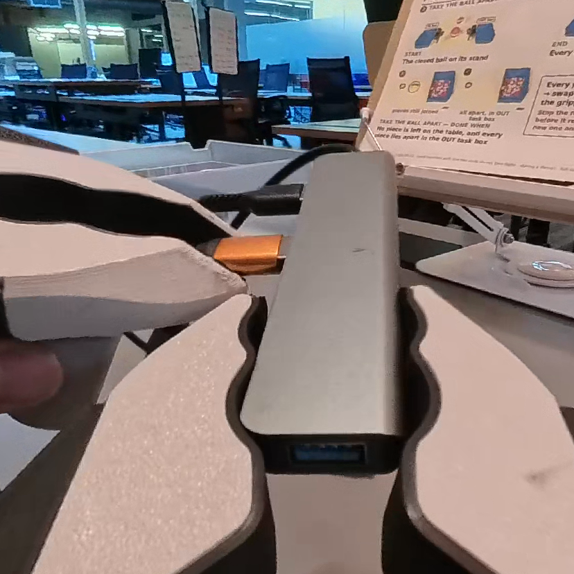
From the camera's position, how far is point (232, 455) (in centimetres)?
8.2

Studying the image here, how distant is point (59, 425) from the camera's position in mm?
156

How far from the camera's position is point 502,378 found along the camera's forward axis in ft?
0.311

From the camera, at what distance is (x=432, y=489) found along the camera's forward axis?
74 millimetres

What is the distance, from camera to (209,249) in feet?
0.511

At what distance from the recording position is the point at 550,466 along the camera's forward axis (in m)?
0.076

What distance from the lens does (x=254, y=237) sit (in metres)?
0.155

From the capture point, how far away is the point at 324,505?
0.797 ft

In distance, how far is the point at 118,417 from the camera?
3.57 inches
